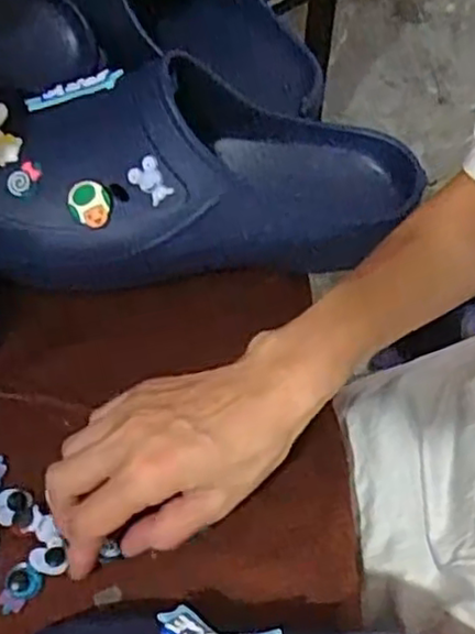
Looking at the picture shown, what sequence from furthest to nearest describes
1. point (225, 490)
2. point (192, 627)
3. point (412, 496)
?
1. point (412, 496)
2. point (225, 490)
3. point (192, 627)

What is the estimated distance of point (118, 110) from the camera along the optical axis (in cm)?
44.2

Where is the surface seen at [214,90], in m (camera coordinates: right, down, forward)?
(-0.014, -0.147, 0.487)

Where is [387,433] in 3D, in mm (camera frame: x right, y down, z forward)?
(105, 81, 510)

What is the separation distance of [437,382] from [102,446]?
0.264 meters

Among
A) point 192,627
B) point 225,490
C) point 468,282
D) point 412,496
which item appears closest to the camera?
point 192,627

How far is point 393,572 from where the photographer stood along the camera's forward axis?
0.465 meters

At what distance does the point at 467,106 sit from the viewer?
1.455 metres

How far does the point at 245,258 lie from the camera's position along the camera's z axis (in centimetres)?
47.0

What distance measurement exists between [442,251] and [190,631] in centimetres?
23.6

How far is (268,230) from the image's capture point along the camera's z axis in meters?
0.458

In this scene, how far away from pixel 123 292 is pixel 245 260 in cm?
8.0

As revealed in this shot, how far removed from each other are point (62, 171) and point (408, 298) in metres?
0.219

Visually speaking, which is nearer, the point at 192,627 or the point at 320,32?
the point at 192,627

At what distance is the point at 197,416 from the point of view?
1.173 ft

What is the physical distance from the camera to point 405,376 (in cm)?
54.0

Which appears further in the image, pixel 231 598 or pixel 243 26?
pixel 243 26

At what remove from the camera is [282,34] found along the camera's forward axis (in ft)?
1.810

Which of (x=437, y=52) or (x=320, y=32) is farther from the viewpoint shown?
(x=437, y=52)

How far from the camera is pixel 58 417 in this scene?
441mm

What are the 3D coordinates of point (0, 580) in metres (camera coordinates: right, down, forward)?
(-0.127, 0.142, 0.396)

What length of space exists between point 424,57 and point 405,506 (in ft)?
4.116

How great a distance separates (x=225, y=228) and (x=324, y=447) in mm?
145
